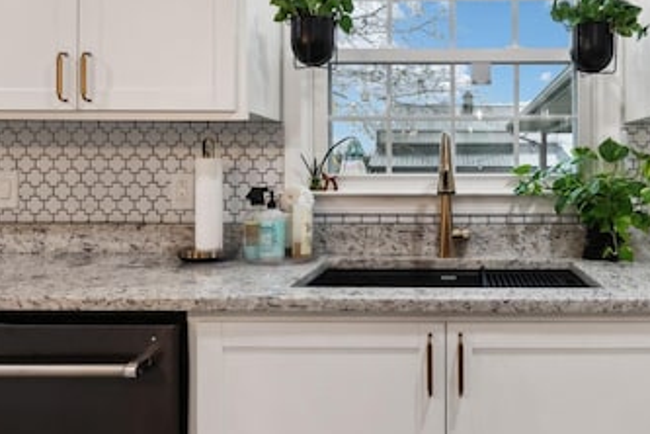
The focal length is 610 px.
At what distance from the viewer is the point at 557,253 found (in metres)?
1.97

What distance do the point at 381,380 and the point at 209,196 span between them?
84cm

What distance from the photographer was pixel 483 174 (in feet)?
6.94

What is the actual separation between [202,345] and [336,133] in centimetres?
103

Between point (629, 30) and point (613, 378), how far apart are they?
1.03m

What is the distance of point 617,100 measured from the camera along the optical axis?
6.42 feet

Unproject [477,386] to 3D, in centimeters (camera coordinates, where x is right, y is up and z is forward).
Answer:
(35, -38, 136)

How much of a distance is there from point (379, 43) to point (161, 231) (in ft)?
3.30

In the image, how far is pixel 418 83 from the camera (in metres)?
2.21

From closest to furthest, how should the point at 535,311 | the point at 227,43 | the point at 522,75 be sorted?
the point at 535,311
the point at 227,43
the point at 522,75

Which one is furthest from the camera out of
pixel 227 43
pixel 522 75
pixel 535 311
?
pixel 522 75

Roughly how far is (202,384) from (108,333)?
23 cm

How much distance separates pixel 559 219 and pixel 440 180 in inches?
17.7

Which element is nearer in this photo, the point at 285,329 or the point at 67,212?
the point at 285,329

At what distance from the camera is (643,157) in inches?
69.9

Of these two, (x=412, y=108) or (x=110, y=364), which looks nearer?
(x=110, y=364)

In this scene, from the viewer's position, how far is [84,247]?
7.26 ft

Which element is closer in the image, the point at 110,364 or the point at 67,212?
the point at 110,364

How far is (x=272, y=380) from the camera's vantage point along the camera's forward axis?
144cm

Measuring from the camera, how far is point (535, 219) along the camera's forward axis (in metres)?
2.02

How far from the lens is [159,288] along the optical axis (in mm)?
1548

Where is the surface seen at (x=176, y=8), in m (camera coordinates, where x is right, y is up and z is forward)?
(-0.40, 0.59, 1.81)

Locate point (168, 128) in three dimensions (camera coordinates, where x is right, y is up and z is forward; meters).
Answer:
(-0.52, 0.31, 2.20)
